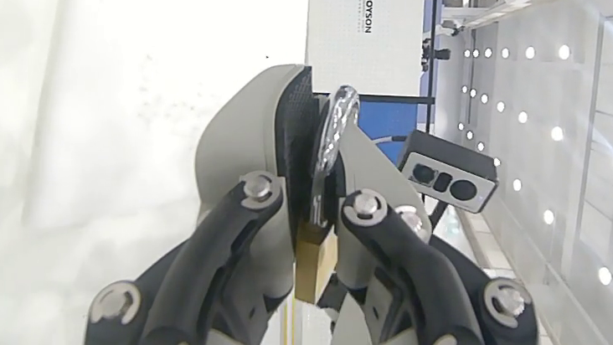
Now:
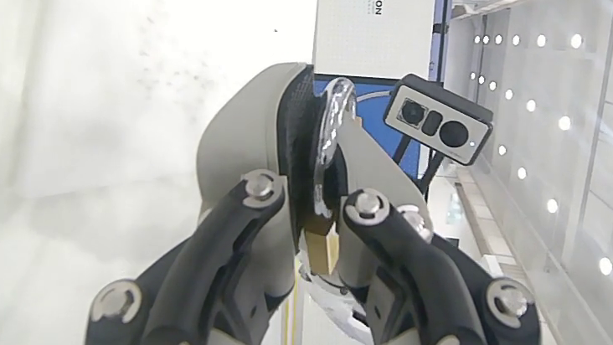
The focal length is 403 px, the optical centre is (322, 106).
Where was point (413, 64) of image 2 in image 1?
[404, 79]
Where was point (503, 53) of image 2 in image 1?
[493, 66]
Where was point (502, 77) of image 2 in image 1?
[494, 90]
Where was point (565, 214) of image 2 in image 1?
[562, 225]
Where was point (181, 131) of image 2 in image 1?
[178, 158]
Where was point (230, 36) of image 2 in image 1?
[224, 65]
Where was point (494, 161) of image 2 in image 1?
hidden
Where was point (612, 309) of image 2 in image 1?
out of view
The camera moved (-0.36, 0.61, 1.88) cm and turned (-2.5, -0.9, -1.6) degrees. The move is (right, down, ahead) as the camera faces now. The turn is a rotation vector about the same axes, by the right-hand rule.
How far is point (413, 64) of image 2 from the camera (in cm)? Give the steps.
Match in image 1: (404, 79)
Lens distortion: small
Corrected for the turn = (404, 79) rotated by (2.5, 0.9, 1.6) degrees = (412, 64)
Parallax in x = 412 − 413 = -1 px, too small to triangulate
Depth ≈ 310.7 cm
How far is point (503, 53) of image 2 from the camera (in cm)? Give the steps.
Match in image 1: (493, 66)
Lens distortion: small
Corrected for the turn = (493, 66) rotated by (2.5, 0.9, 1.6) degrees = (503, 53)
Parallax in x = 503 − 503 = 0 px, too small to triangulate
Depth ≈ 780.9 cm
